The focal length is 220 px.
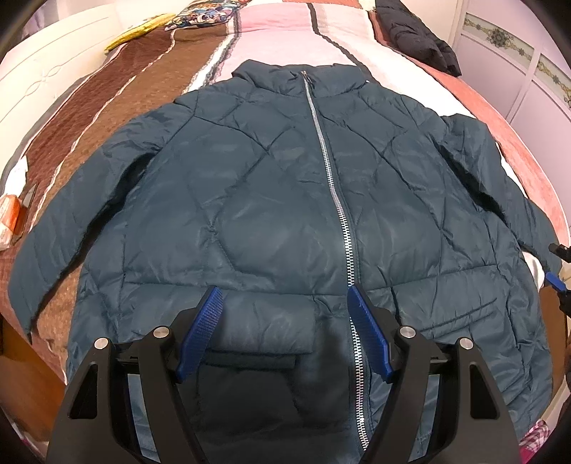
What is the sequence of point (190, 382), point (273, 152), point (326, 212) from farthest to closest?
point (273, 152)
point (326, 212)
point (190, 382)

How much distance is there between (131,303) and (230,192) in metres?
0.138

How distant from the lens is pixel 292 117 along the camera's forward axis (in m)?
0.266

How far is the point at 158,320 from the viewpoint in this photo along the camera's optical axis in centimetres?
14.6

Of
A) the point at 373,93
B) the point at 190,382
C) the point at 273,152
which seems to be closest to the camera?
the point at 190,382

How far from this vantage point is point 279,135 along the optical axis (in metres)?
0.246

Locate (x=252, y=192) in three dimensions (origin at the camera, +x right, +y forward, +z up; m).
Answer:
(-0.028, 0.201, 0.037)

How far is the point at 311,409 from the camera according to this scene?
12.2 centimetres

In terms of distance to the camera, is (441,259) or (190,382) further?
(441,259)

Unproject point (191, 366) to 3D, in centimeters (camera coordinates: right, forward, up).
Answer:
(-3.4, 6.7, -5.0)

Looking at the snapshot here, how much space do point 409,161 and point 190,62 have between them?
67.3 centimetres

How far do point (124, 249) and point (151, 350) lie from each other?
0.533ft

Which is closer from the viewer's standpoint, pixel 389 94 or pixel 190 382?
pixel 190 382

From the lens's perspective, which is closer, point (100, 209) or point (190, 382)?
point (190, 382)

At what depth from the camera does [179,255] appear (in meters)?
0.172

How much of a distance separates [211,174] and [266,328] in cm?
15.6

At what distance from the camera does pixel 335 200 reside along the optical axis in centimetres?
19.8

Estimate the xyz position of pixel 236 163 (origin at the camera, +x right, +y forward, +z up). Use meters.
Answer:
(-0.049, 0.221, 0.073)

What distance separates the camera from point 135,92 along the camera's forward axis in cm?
40.7

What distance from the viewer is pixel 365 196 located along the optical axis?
20.0 cm

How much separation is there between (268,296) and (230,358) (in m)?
0.056

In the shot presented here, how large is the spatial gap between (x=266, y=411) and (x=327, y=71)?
1.610 ft

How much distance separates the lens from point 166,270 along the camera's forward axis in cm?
16.6
